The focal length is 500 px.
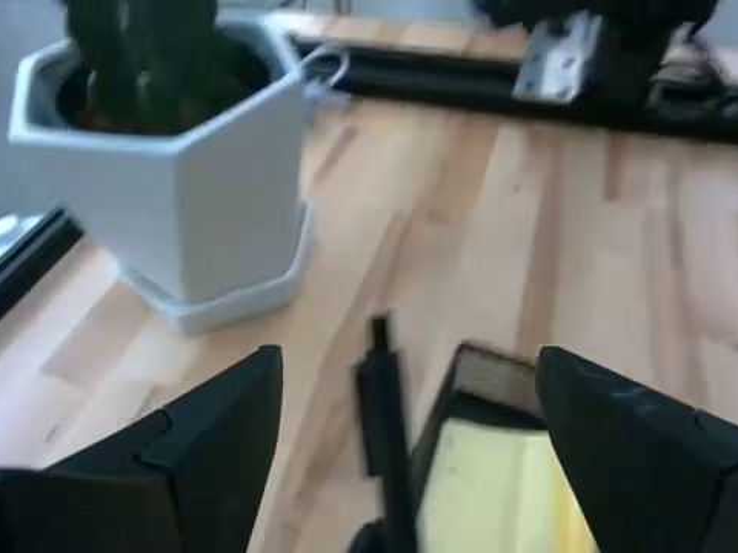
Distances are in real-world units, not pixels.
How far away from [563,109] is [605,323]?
8.40 inches

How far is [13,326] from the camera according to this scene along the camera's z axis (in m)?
0.313

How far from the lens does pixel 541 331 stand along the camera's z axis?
291mm

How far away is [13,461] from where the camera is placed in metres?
0.253

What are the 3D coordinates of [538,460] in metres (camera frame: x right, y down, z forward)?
(0.076, 0.083, 0.223)

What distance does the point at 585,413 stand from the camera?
8.6cm

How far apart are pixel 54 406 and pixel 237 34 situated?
0.745 feet

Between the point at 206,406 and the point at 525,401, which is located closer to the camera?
the point at 206,406

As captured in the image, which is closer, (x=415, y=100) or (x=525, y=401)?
(x=525, y=401)

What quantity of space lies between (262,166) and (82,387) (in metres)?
0.167

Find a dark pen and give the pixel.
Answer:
[378, 401]

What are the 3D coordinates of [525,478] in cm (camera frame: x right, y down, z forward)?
(6.9, 8.9, 21.9)

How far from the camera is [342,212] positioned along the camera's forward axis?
0.369m

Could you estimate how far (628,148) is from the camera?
40.2cm

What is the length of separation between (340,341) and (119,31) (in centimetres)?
18.6

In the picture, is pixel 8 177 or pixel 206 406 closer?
pixel 206 406

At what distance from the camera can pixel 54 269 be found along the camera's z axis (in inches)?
13.61

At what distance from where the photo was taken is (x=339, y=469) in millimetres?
243
